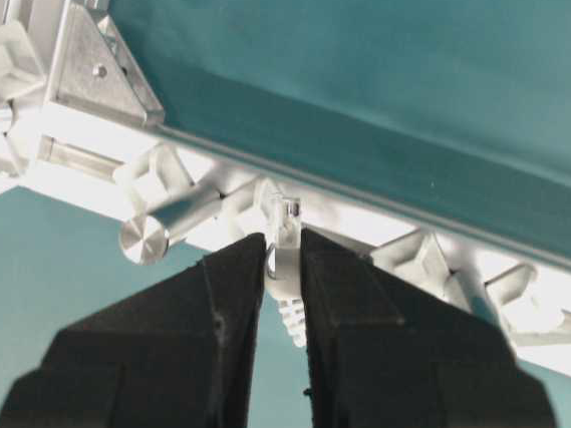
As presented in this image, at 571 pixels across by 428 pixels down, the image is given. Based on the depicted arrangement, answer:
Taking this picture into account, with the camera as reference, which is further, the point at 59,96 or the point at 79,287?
the point at 79,287

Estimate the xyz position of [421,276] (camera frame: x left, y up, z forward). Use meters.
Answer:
(-0.039, -0.018, 0.187)

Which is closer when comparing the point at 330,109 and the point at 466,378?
the point at 466,378

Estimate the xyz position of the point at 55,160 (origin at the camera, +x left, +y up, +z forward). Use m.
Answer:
(0.073, 0.017, 0.209)

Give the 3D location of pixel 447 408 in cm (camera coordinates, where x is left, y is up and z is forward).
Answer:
(-1.8, -2.2, 7.2)

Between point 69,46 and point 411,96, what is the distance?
0.358 feet

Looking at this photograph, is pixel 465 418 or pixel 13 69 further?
pixel 13 69

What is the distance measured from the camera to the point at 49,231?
244 millimetres

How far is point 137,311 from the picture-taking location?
9.2 centimetres

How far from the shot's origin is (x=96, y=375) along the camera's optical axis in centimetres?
7.5

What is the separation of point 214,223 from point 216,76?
5.6cm

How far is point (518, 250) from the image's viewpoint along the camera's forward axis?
19.6cm

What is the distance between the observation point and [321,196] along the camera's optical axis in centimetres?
19.4

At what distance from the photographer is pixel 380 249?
0.626ft

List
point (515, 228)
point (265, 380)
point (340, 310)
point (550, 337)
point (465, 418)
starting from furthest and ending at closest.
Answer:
point (265, 380)
point (515, 228)
point (550, 337)
point (340, 310)
point (465, 418)

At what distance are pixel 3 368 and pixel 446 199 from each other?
7.11 inches

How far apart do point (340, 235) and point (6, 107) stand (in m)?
0.109

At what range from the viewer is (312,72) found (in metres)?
0.217

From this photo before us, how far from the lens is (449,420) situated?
0.232ft

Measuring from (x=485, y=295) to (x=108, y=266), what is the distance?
0.137 m

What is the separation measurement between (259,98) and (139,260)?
0.091 m

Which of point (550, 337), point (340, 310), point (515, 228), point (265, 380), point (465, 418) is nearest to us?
point (465, 418)

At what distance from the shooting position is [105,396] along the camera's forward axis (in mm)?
72
